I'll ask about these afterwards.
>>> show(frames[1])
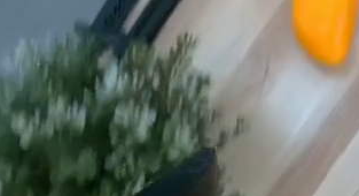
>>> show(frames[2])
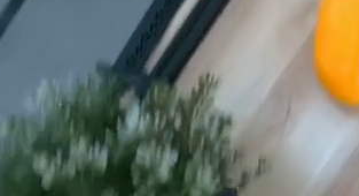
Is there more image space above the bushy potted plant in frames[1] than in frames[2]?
No
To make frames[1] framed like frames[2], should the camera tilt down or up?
Up
